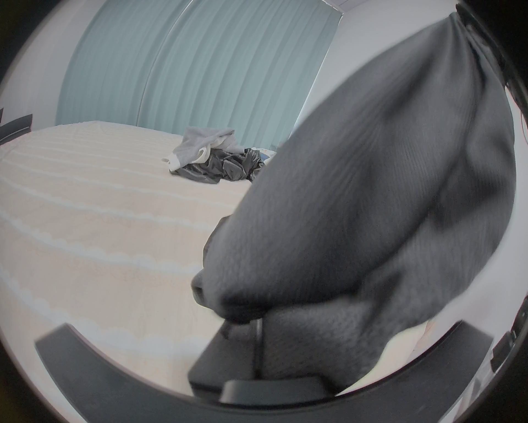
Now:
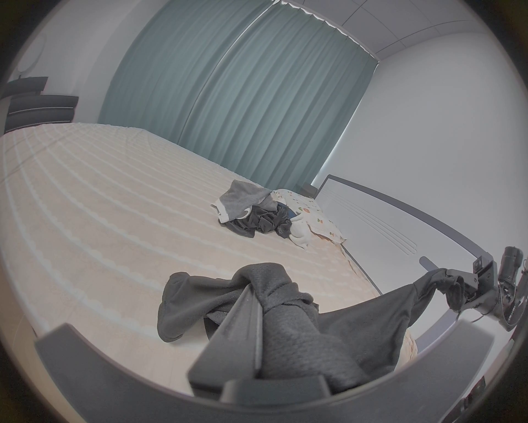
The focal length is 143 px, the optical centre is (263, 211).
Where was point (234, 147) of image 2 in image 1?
[197, 116]
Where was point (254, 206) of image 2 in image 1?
[213, 149]
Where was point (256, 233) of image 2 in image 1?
[223, 181]
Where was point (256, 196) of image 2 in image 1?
[214, 136]
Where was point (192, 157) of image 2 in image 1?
[150, 132]
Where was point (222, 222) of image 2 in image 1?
[172, 170]
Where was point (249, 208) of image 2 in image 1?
[205, 148]
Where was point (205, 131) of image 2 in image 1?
[163, 106]
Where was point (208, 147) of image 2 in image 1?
[169, 122]
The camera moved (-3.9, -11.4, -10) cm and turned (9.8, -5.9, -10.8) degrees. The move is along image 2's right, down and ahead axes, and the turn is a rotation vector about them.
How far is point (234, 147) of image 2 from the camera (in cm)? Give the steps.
Match in image 1: (197, 116)
Lens distortion: too large to triangulate
Depth ≈ 155.3 cm
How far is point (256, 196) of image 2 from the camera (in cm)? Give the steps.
Match in image 1: (214, 136)
Lens distortion: too large to triangulate
Depth ≈ 51.3 cm
